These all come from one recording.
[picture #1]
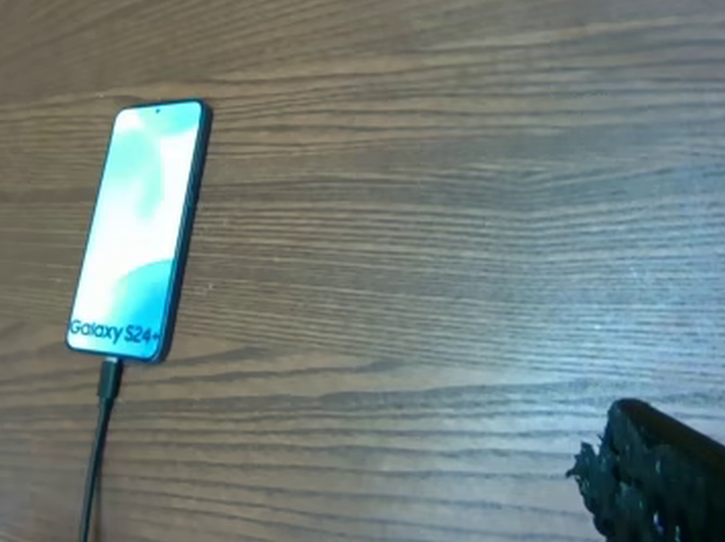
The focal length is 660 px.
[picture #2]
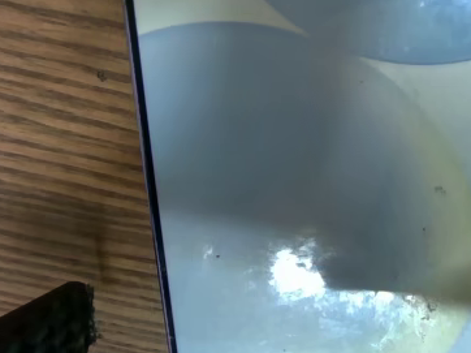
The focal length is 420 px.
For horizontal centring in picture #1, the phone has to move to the right.
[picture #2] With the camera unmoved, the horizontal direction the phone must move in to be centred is left.
